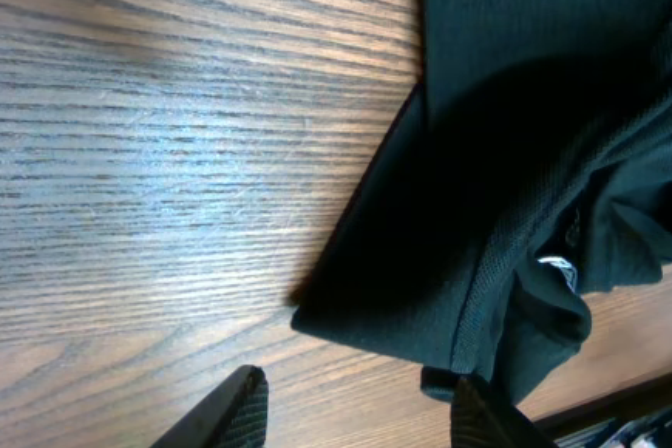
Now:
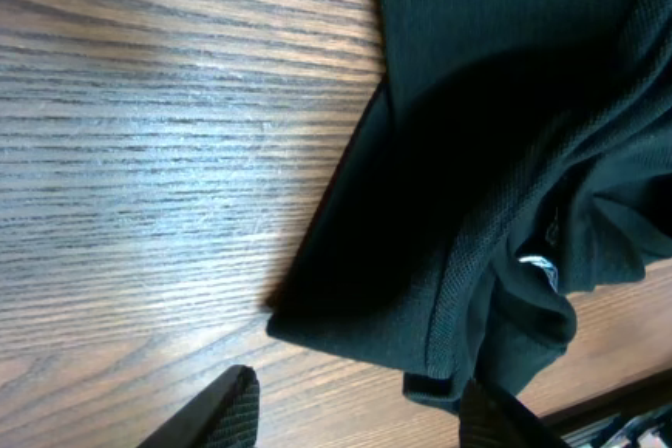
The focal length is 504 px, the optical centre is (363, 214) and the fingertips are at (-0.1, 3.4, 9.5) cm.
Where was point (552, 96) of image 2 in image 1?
[583, 102]
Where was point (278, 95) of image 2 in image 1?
[322, 92]
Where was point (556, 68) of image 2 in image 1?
[588, 76]
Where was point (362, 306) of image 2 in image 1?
[391, 300]
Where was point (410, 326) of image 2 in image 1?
[439, 321]
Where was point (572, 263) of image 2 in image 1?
[593, 264]
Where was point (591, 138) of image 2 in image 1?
[623, 144]
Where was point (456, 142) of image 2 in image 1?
[487, 144]
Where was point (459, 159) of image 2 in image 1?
[490, 160]
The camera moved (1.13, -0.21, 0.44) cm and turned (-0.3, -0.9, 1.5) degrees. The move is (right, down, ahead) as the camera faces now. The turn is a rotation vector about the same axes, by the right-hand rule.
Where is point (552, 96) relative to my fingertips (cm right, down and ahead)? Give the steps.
Same point in image 1: (583, 102)
Lens distortion: small
Without the rotation = (583, 102) rotated by (0.3, 0.9, -1.5) degrees = (590, 93)
Parallax in x = 590 - 552 = 38 px
Pixels from centre = 590 - 363 = 227 px
Depth = (focal length * move right - pixels from centre * move ahead) / parallax = (504 * 1.13 - 227 * 0.44) / 38 = (569.52 - 99.88) / 38 = 469.64 / 38 = 12.4 cm
Right of the camera = (x - centre x) * depth / focal length = (552 - 363) * 12.4 / 504 = 4.6 cm
Down from the camera = (y - centre y) * depth / focal length = (96 - 214) * 12.4 / 504 = -2.9 cm
From the fingertips = (right, down, depth) - fingertips = (4.6, -2.9, 12.4) - (-0.1, 3.4, 9.5) = (4.7, -6.3, 2.9) cm
If I closed now, would that point be between the fingertips? no
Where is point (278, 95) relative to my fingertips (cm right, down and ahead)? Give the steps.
Same point in image 1: (322, 92)
Lens distortion: small
Without the rotation = (322, 92) rotated by (0.3, 0.9, -1.5) degrees = (327, 90)
Parallax in x = 327 - 278 = 49 px
Pixels from centre = 327 - 363 = -36 px
Depth = (focal length * move right - pixels from centre * move ahead) / parallax = (504 * 1.13 - (-36) * 0.44) / 49 = (569.52 - (-15.84)) / 49 = 585.36 / 49 = 11.9 cm
Right of the camera = (x - centre x) * depth / focal length = (278 - 363) * 11.9 / 504 = -2.0 cm
Down from the camera = (y - centre y) * depth / focal length = (95 - 214) * 11.9 / 504 = -2.8 cm
From the fingertips = (right, down, depth) - fingertips = (-2.0, -2.8, 11.9) - (-0.1, 3.4, 9.5) = (-1.9, -6.2, 2.4) cm
If I closed now, would that point be between the fingertips? no
